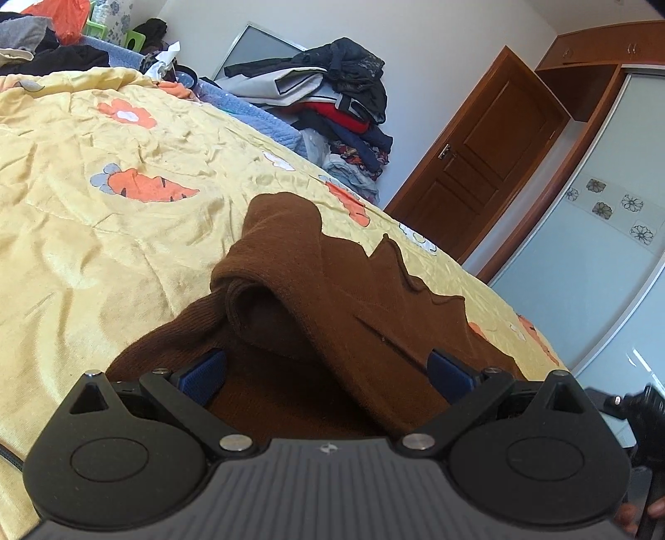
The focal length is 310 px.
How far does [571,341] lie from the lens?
902 mm

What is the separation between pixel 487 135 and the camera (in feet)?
7.15

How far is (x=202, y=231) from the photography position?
221mm

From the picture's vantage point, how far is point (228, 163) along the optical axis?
361 millimetres

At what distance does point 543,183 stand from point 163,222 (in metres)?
2.87

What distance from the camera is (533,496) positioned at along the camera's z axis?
3.7 cm

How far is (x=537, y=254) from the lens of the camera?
1305mm

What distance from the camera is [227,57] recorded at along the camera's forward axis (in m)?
1.95

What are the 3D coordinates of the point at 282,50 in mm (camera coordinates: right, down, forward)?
(-357, -1763, 1923)

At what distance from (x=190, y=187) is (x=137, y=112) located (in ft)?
0.71

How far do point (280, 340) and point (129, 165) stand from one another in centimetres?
21.6

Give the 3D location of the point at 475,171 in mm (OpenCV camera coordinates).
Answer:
(1256, -918, 2350)

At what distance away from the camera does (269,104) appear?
159.8 cm

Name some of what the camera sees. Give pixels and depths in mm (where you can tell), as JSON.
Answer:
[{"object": "brown door", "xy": [486, 150], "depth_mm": 2244}, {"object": "sliding wardrobe", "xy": [603, 249]}, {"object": "brown knit garment", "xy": [333, 291]}, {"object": "yellow bedspread", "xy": [104, 249], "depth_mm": 147}]

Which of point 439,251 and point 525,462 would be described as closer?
point 525,462

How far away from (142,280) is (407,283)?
296mm

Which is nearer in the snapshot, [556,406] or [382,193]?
[556,406]

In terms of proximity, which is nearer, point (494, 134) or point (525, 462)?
point (525, 462)
